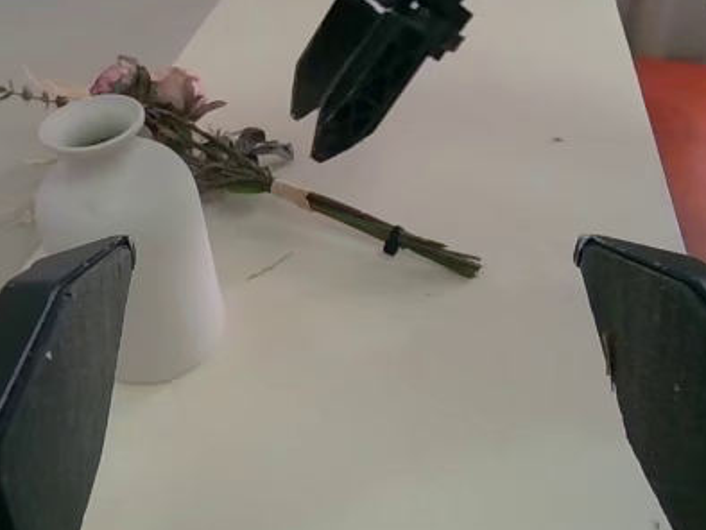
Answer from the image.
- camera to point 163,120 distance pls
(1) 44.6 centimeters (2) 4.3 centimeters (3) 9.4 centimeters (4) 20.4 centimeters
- (1) 44.6 centimeters
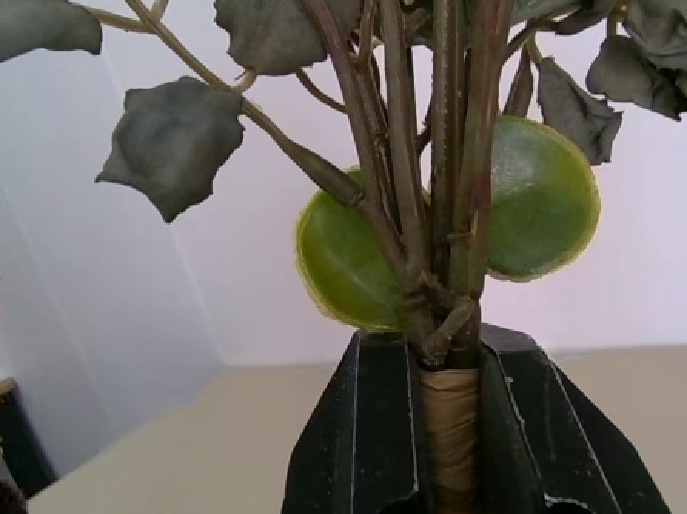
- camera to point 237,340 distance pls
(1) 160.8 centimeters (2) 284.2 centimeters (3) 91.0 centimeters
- (3) 91.0 centimeters
